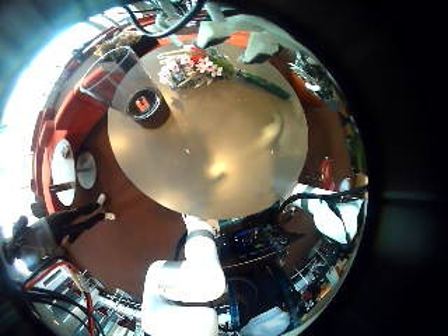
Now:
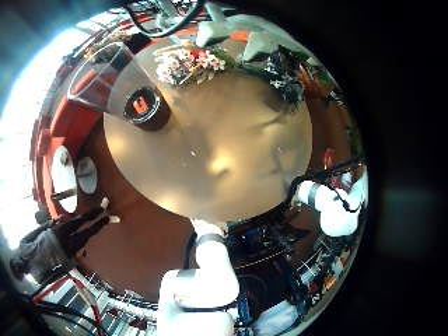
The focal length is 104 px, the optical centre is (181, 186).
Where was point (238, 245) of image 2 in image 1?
[229, 246]
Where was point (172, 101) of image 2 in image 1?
[171, 101]
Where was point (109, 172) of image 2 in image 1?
[108, 169]
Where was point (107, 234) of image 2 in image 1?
[101, 231]
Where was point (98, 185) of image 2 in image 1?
[97, 180]
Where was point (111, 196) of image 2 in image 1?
[108, 193]
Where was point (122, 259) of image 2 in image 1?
[115, 257]
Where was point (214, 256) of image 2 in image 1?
[203, 251]
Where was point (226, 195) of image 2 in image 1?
[219, 195]
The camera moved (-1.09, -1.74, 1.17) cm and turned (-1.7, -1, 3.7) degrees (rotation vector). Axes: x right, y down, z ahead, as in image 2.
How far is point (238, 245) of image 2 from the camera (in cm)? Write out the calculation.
In image 1: (229, 246)
Lens distortion: too large to triangulate
Estimated depth ≈ 43.1 cm
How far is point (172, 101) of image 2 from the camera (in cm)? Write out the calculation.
In image 1: (171, 101)
Lens distortion: too large to triangulate
Estimated depth ≈ 27.8 cm
